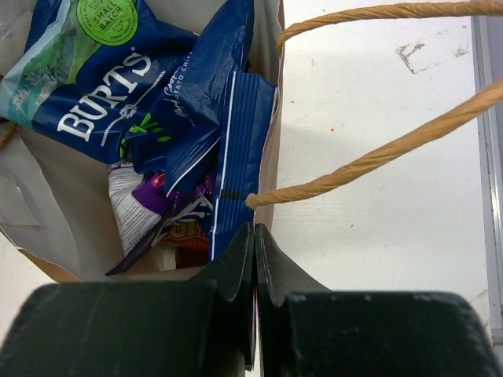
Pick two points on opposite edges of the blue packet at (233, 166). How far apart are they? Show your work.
Physical size ≈ 1.9 cm
Opposite edges: (218, 165), (259, 170)
Size in pixels = √((259 − 218)² + (170 − 165)²) = 41 px
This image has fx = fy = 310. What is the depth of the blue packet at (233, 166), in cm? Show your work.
Distance = focal length × physical size / size in pixels = 310 × 1.9 / 41 = 14.4 cm
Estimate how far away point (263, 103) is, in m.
0.14
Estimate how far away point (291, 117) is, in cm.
41.0
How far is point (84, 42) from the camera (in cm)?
15.9
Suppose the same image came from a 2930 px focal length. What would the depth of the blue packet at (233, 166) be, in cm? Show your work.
Distance = focal length × physical size / size in pixels = 2930 × 1.9 / 41 = 135.8 cm
